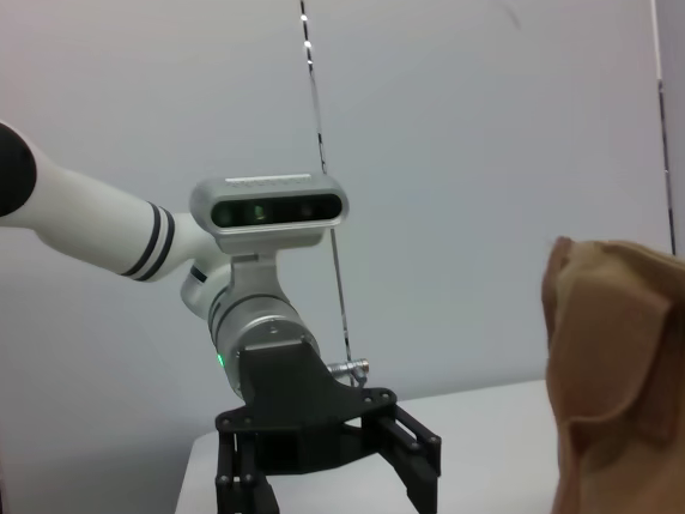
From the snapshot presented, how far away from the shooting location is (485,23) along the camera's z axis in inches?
33.61

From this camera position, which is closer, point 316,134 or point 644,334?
point 644,334

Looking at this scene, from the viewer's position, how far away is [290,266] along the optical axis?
878 mm

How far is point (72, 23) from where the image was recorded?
2.681ft

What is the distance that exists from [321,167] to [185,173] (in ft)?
0.53

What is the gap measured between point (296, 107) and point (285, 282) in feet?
0.69

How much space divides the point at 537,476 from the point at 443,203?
1.109 ft

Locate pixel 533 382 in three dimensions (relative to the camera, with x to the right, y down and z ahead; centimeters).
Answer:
(24.6, 16.2, 93.7)

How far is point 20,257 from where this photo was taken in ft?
2.74

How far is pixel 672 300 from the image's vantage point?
1.032 ft

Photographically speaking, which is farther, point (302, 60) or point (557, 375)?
point (302, 60)

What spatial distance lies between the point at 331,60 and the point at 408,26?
0.322ft

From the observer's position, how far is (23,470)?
0.87 m

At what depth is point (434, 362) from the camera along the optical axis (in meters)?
0.91

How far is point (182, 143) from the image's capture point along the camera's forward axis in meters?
0.84

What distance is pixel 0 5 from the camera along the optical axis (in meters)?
0.81

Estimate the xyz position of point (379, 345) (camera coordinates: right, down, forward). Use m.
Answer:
(0.046, 0.111, 0.901)

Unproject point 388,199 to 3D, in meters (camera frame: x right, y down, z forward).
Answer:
(0.056, -0.070, 0.877)

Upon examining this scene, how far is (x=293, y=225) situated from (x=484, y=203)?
1.557 ft

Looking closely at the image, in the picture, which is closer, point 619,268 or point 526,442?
point 619,268

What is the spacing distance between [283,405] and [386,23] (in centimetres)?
57.2
